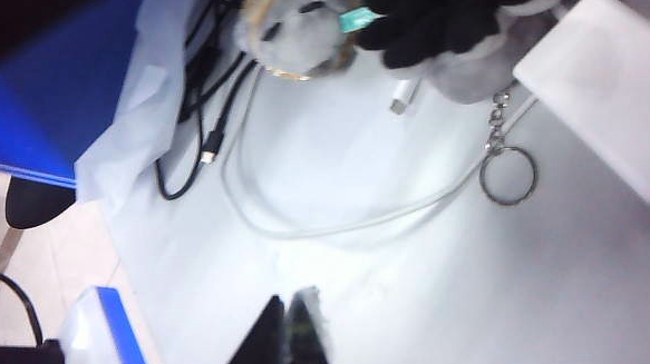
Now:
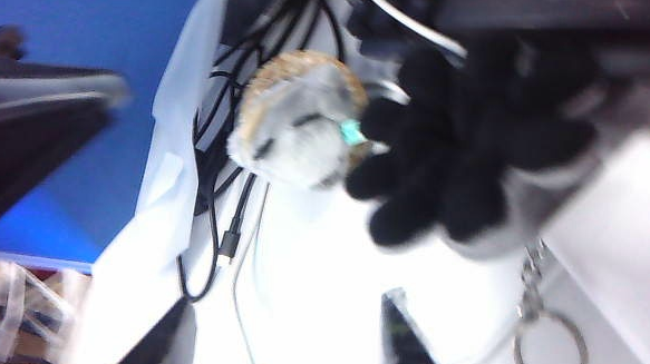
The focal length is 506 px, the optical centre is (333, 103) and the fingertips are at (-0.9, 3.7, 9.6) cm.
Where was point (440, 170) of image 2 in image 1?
[442, 18]
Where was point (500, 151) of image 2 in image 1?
out of view
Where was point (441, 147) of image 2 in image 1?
[440, 7]
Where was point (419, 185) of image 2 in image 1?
[424, 28]
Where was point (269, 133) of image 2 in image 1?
[277, 17]
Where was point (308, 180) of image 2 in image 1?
[307, 64]
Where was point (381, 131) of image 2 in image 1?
[387, 4]
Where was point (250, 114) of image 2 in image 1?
[257, 3]
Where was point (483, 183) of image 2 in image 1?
[481, 14]
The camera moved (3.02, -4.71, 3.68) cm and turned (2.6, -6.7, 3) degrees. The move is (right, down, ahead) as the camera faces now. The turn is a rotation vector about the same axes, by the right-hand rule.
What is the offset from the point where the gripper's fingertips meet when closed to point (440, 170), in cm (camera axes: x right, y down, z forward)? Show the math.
In image 1: (442, 18)
Lens distortion: small
With the camera's turn undone = (442, 18) rotated by (-2.6, 6.7, -3) degrees = (501, 32)
Shift in y = 32 − 170 = -138 px
Pixels from centre = 32 − 103 = -71 px
Depth = (focal length × move down − pixels from centre × move ahead) / shift = (506 × (-4.71) − (-71) × 3.68) / (-138) = (-2383.26 − (-261.28)) / (-138) = -2121.98 / (-138) = 15.4 cm
Right of the camera = (x − centre x) × depth / focal length = (440 − 333) × 15.4 / 506 = 3.3 cm
Down from the camera = (y − centre y) × depth / focal length = (170 − 103) × 15.4 / 506 = 2.0 cm
Offset = (right, down, depth) − fingertips = (3.3, 2.0, 15.4) − (-0.9, 3.7, 9.6) = (4.2, -1.7, 5.8) cm
Would the fingertips close on that exact spot? no
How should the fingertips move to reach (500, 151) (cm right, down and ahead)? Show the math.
In image 1: out of view, so can't triangulate
Estimated depth ≈ 13.6 cm
Right of the camera = (x − centre x) × depth / focal length = (500 − 333) × 13.6 / 506 = 4.5 cm
Down from the camera = (y − centre y) × depth / focal length = (151 − 103) × 13.6 / 506 = 1.3 cm
Offset = (right, down, depth) − fingertips = (4.5, 1.3, 13.6) − (-0.9, 3.7, 9.6) = (5.4, -2.4, 4.0) cm
Would the fingertips close on that exact spot? no
